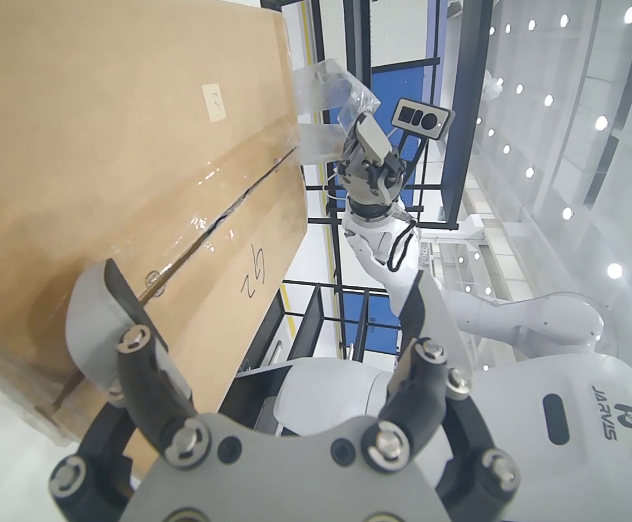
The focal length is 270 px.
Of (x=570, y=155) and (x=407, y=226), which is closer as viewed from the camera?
(x=407, y=226)

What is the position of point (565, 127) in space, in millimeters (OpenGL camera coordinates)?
(3507, 1862, -3810)

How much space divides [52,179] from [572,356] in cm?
61.1

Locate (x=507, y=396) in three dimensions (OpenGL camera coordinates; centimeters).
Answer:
(28.3, -20.0, -40.3)

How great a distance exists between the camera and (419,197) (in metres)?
3.08

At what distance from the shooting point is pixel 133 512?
0.04 metres

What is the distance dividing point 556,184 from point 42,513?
5.59 m

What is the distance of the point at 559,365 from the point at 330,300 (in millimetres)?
3251

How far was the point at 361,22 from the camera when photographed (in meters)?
0.81

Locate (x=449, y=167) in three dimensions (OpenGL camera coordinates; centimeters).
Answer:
(48.8, 34.3, -101.8)

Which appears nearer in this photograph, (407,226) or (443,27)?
(407,226)

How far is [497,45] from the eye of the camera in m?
4.53

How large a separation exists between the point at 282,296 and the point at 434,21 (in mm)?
2574

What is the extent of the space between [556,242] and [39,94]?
547.8 cm

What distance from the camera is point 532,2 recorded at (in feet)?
12.94

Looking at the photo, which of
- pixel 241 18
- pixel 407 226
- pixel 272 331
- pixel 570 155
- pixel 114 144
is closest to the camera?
pixel 114 144

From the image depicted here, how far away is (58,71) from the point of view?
0.249ft

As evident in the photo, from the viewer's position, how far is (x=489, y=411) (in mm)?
397

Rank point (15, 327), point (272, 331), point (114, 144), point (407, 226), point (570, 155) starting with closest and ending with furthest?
point (15, 327)
point (114, 144)
point (407, 226)
point (272, 331)
point (570, 155)

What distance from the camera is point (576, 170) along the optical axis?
3743mm

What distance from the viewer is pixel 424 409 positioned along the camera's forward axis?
0.07 m

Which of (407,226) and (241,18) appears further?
(407,226)

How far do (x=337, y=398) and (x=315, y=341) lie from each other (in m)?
1.39
